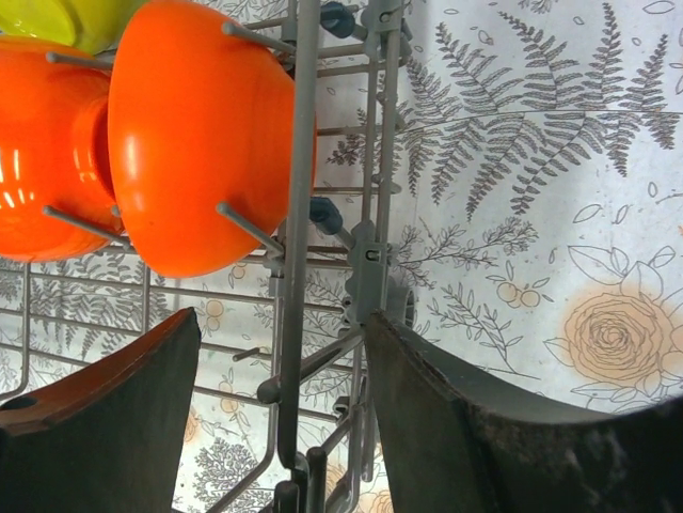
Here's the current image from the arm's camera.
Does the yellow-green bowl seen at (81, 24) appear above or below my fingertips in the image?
Above.
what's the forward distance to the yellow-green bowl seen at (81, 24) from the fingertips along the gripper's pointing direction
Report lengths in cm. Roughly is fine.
18 centimeters.
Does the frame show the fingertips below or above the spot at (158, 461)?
Above.
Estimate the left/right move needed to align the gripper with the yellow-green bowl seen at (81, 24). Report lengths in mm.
110 millimeters left.
